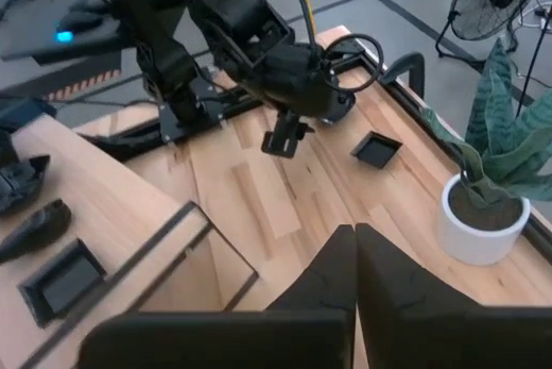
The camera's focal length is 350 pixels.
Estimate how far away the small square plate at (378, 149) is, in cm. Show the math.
Physical size ~ 5.9 cm
Edges: (360, 142), (392, 157)
Size in the image = sqrt((392 - 360)**2 + (157 - 142)**2) = 35 px
Depth = focal length * physical size / size in the image = 350 * 5.9 / 35 = 59.0 cm
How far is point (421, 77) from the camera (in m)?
0.681
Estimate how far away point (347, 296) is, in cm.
6.3
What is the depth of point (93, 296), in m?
0.280
